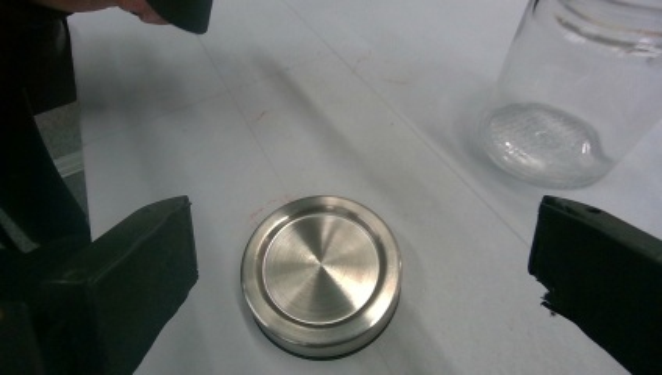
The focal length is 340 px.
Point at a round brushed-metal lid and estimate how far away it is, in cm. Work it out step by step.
Pixel: (320, 264)
Edge pixels: (242, 278), (400, 278)
Apparent size = 400 − 242 = 158 px
Actual size ≈ 6.8 cm
Depth = focal length × actual size ÷ apparent size = 340 × 6.8 ÷ 158 = 14.6 cm
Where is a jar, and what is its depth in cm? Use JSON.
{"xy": [573, 110], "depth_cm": 16.2}
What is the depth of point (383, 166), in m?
0.205
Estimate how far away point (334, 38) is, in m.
0.291
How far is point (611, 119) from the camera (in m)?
0.161
